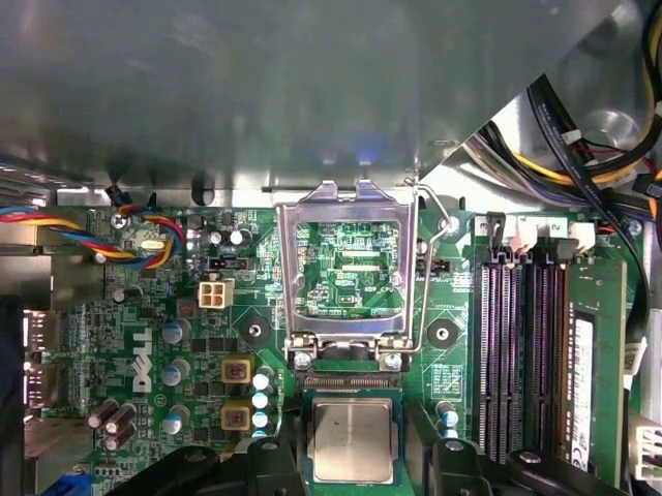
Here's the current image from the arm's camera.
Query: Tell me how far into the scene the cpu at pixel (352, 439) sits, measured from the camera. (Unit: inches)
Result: The camera is 6.0 inches from the cpu at pixel (352, 439).
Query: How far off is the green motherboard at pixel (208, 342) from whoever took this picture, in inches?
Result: The green motherboard at pixel (208, 342) sits about 6.5 inches away.
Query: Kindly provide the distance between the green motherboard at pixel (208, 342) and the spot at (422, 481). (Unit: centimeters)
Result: Roughly 9.6 centimeters in a straight line.
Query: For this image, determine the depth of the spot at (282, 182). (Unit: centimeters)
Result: The camera is 15.4 centimeters from the spot at (282, 182).
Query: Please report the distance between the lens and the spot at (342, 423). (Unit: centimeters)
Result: Its depth is about 15.2 centimeters.
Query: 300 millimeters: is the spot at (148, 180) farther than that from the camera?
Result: nope
